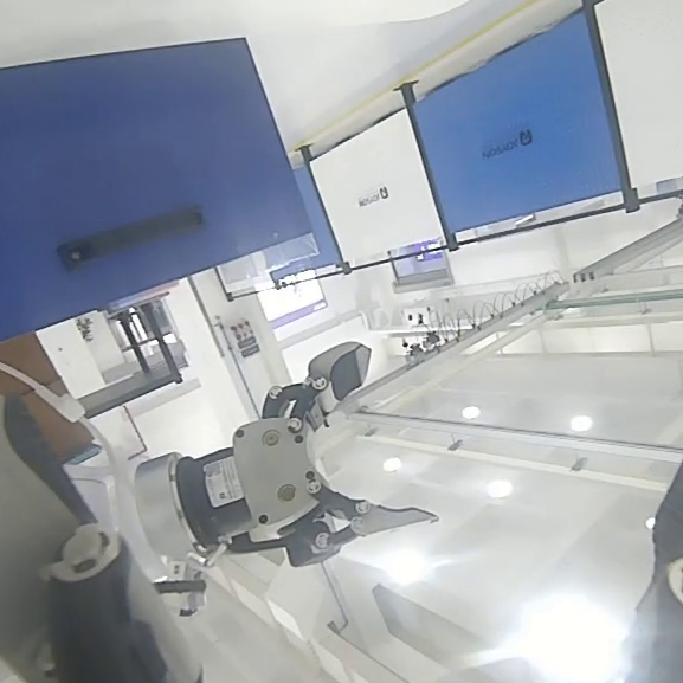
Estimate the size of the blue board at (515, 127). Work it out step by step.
Physical span ≈ 92.7 cm
Edges: (497, 56), (536, 209)
Span in the image = sqrt((536 - 497)^2 + (209 - 56)^2) = 158 px
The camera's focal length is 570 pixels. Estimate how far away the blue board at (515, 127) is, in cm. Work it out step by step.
Depth = focal length * physical span / span in the image = 570 * 92.7 / 158 = 334.4 cm
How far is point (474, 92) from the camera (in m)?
3.518
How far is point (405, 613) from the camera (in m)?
6.226
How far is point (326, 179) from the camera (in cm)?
478.4
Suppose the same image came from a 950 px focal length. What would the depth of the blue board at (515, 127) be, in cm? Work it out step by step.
Depth = focal length * physical span / span in the image = 950 * 92.7 / 158 = 557.4 cm
